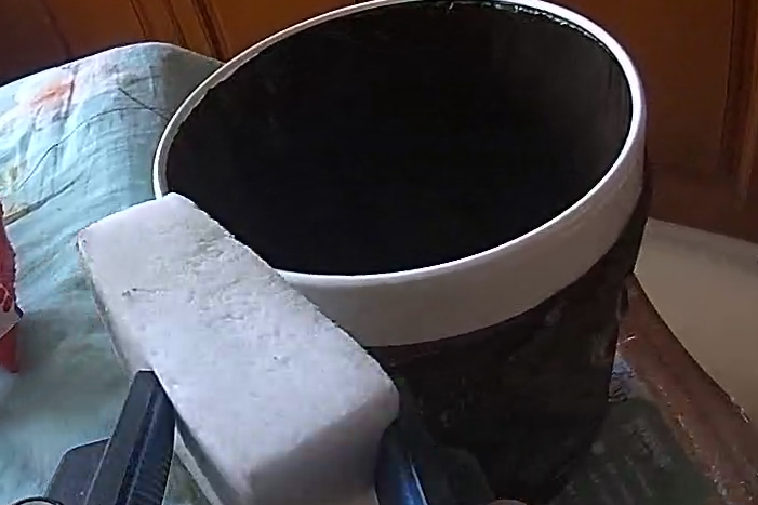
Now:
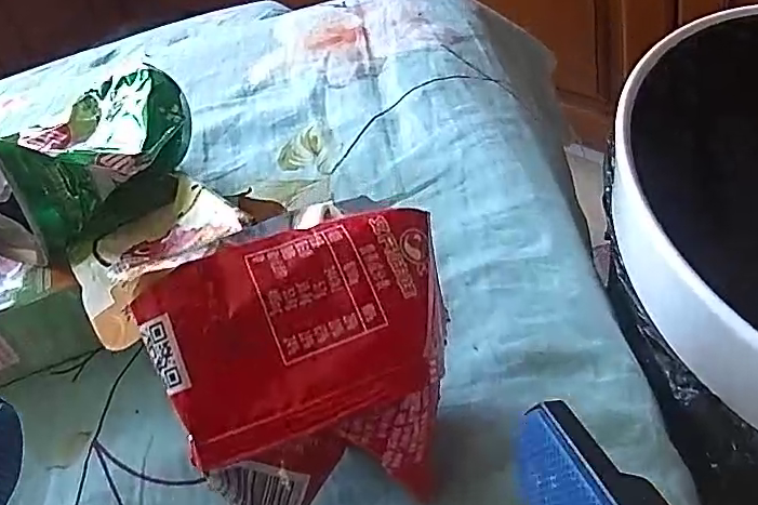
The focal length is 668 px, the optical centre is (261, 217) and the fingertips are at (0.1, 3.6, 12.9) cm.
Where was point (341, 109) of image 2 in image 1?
[35, 145]
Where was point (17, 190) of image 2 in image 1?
out of view
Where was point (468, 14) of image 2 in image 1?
[154, 60]
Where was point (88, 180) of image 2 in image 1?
out of view
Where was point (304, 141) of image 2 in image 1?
[10, 171]
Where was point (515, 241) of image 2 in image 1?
[103, 213]
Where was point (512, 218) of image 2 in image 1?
[107, 199]
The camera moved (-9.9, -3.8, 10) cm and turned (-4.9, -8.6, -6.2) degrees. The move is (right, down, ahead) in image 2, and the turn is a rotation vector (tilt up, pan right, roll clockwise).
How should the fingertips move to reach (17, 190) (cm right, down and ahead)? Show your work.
Same point in image 1: out of view, so can't triangulate
Depth ≈ 18.7 cm
Right of the camera ≈ -7.2 cm
Down from the camera ≈ -0.8 cm
Offset = (right, down, depth) - fingertips = (-7.2, -0.8, 18.7) - (0.1, 3.6, 12.9) = (-7.3, -4.4, 5.8) cm
Between the fingers? no
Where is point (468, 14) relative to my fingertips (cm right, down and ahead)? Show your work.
Same point in image 1: (154, 60)
Lens distortion: too large to triangulate
Depth ≈ 31.9 cm
Right of the camera ≈ 10.6 cm
Down from the camera ≈ -10.4 cm
Offset = (right, down, depth) - fingertips = (10.6, -10.4, 31.9) - (0.1, 3.6, 12.9) = (10.5, -14.0, 19.0) cm
Between the fingers? no
